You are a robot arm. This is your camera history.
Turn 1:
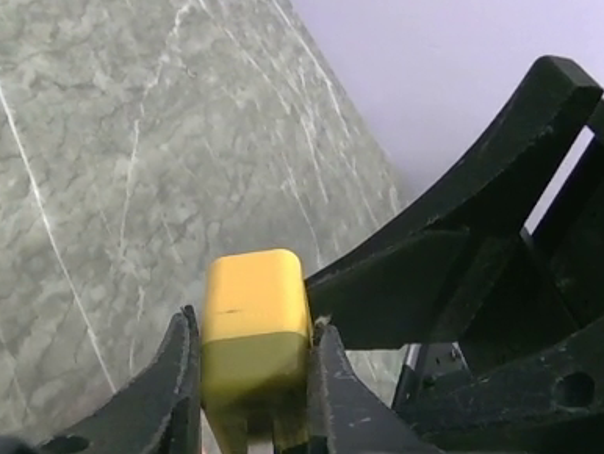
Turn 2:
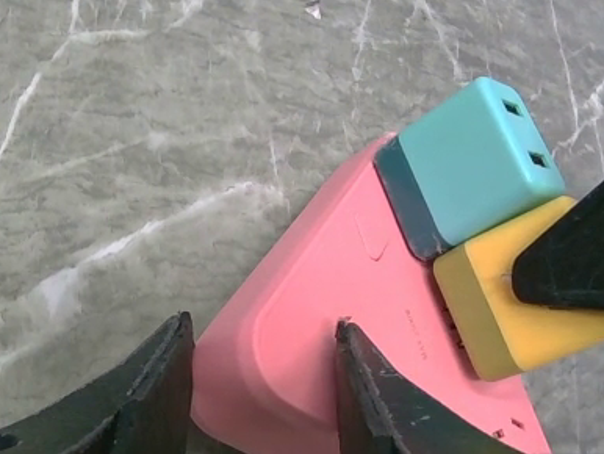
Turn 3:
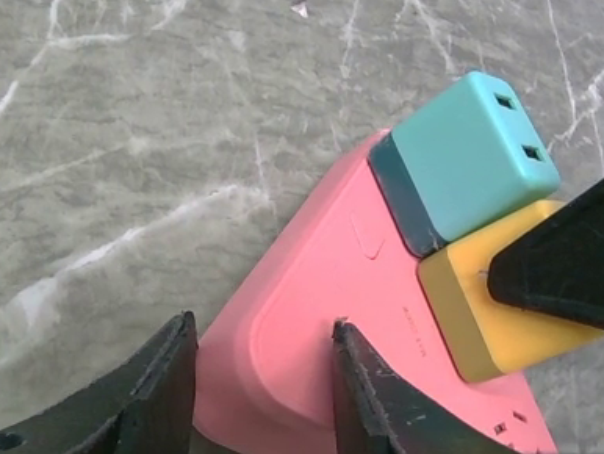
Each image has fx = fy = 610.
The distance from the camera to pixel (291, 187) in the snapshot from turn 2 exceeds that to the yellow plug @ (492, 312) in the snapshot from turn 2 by 5.9cm.
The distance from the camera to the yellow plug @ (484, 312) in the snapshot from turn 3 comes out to 17.7cm.
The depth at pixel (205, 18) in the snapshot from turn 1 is 47.4cm.
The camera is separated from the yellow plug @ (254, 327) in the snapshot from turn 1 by 14.0cm.
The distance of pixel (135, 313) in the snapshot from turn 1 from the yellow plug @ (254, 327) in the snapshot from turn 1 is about 16.3cm.
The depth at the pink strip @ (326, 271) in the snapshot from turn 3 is 16.3cm.
